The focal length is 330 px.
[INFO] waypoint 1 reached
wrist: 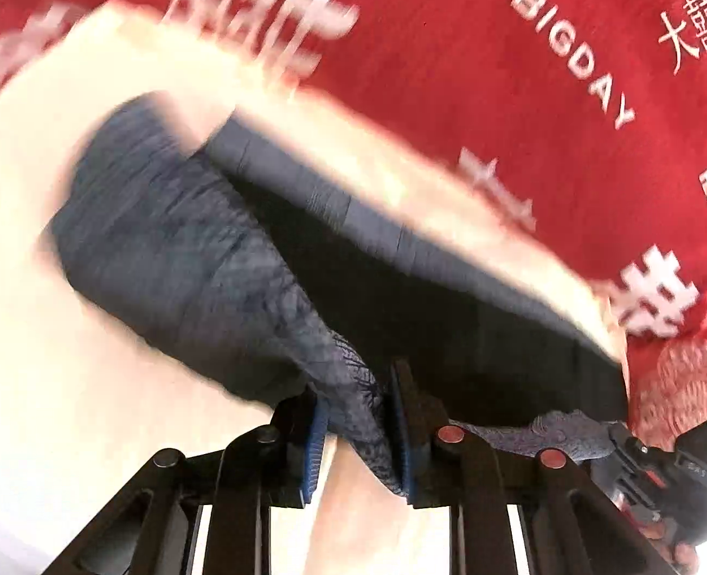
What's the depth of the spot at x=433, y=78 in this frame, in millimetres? 316 millimetres
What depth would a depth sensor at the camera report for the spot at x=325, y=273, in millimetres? 283 millimetres
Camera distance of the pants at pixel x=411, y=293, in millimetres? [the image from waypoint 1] 322 millimetres
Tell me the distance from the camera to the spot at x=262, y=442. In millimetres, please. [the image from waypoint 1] 76 millimetres
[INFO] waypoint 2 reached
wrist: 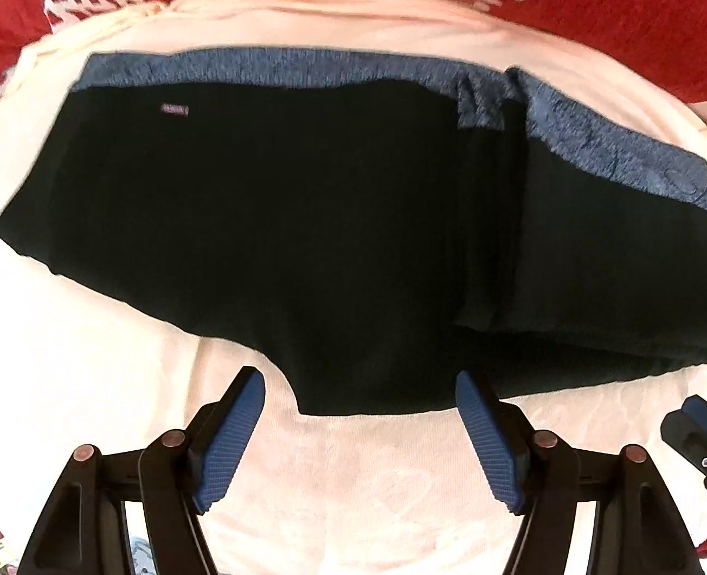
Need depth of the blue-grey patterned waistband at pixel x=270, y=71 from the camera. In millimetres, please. 179 millimetres
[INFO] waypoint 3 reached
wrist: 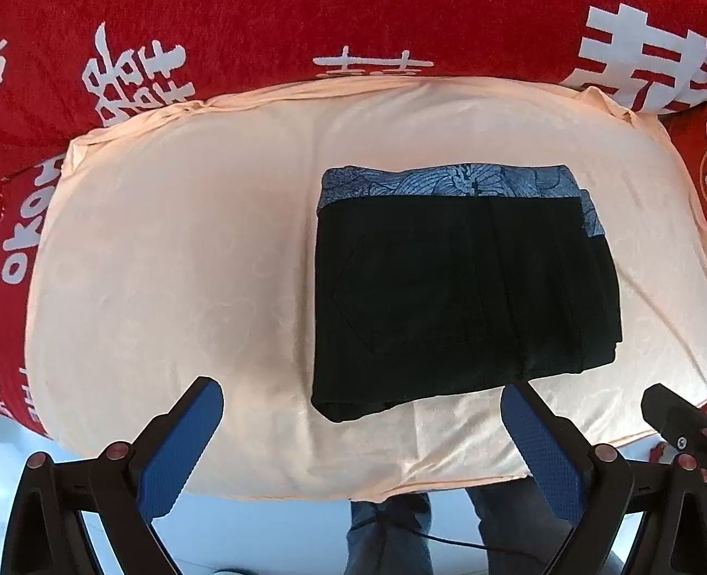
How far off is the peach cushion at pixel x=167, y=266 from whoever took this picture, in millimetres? 333 millimetres
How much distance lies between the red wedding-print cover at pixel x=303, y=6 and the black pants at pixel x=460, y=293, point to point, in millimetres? 343 millimetres
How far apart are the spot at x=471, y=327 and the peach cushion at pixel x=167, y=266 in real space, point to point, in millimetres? 316 millimetres
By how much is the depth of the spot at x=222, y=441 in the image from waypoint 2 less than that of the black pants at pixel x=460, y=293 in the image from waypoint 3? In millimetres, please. 166 millimetres
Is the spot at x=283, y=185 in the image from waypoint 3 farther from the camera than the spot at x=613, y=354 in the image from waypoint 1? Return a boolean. false
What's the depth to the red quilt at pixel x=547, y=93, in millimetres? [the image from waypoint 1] 278 millimetres
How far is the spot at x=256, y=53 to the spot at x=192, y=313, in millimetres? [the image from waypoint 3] 309 millimetres
